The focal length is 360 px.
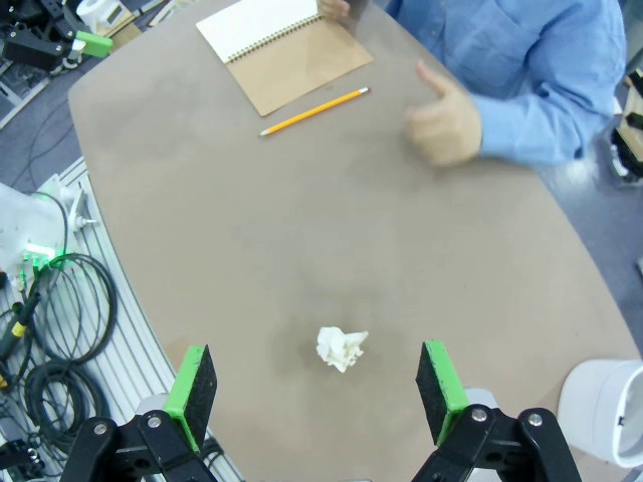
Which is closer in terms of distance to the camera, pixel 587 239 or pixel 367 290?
pixel 367 290

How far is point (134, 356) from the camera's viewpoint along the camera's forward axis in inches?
23.72

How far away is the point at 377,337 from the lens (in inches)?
17.75

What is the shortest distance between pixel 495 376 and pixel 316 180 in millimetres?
363

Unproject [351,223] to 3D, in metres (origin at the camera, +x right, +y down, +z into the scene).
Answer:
(0.039, -0.037, 0.483)

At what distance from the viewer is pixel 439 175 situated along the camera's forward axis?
49.1cm

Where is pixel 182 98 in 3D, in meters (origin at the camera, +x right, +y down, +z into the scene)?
(-0.233, -0.255, 0.544)

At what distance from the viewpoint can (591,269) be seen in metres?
0.450

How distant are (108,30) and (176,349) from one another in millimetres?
1802

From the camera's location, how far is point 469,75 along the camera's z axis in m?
0.542

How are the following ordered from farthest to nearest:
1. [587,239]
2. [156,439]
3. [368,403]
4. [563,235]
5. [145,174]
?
[587,239] > [145,174] > [563,235] > [368,403] > [156,439]

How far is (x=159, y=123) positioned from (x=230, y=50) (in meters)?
0.176

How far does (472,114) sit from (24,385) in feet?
3.144

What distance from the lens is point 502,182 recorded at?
48.5cm

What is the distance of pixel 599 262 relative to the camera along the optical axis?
132.5 cm

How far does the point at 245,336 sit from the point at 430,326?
24.0cm

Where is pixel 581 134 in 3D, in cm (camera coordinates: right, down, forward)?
(38.2, -17.3, 42.2)

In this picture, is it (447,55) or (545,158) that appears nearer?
(545,158)

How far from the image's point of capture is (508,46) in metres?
0.433

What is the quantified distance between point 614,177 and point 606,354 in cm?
153.8

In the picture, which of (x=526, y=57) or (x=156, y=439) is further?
(x=526, y=57)

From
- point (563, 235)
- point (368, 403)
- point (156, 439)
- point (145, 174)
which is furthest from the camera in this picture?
point (145, 174)

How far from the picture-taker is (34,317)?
0.616 meters
